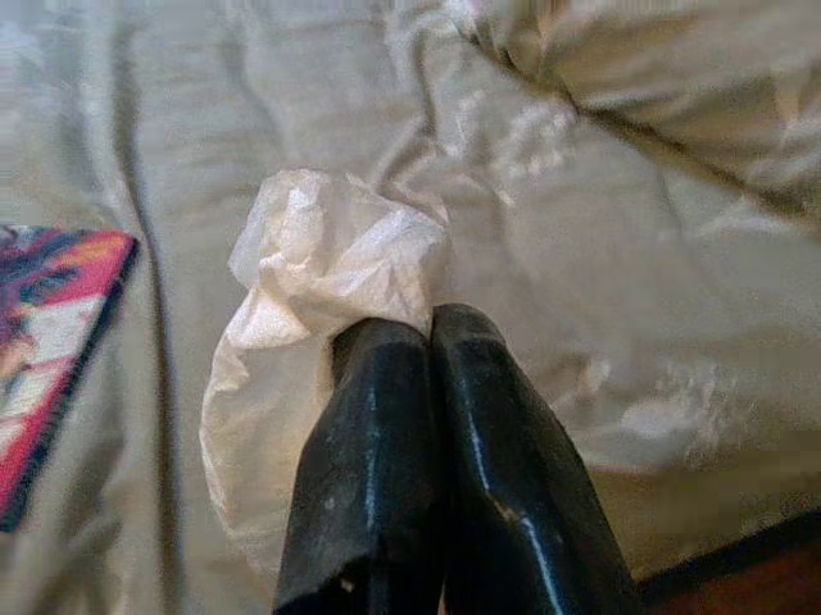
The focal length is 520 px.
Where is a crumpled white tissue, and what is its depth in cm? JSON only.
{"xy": [327, 277], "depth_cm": 9.4}
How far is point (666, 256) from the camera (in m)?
0.354
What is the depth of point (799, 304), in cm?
33.0
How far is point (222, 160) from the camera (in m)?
0.399
